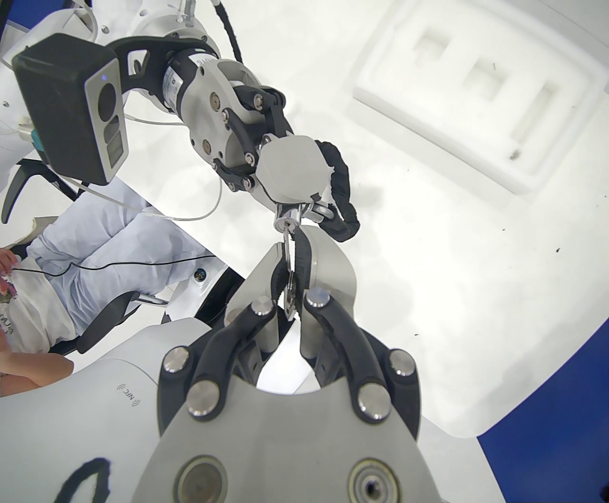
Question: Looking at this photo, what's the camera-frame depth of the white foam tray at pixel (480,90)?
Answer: about 29.5 centimetres

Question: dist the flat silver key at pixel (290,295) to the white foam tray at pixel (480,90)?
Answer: about 40.1 centimetres

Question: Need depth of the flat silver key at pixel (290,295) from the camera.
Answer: about 12.0 centimetres

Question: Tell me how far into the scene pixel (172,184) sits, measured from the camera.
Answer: about 48.8 centimetres

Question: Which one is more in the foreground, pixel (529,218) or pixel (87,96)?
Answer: pixel (87,96)

